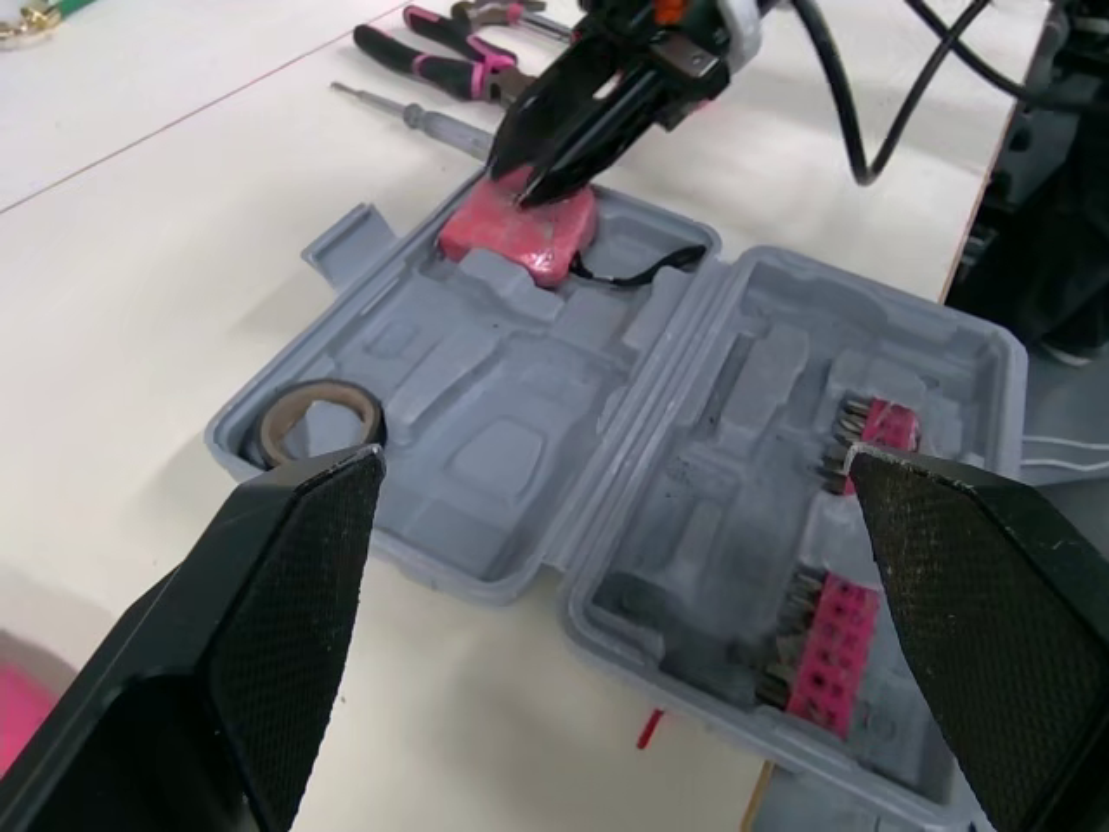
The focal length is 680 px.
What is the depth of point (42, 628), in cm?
19.2
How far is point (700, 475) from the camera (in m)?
0.230
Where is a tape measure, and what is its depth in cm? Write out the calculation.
Position in the image: (522, 233)
Endpoints: (462, 205), (590, 244)
Apparent span = √((590 − 462)² + (244 − 205)²) = 134 px
Actual span ≈ 6.0 cm
Distance = focal length × actual span / apparent span = 680 × 6.0 / 134 = 30.4 cm
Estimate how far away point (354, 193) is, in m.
0.341
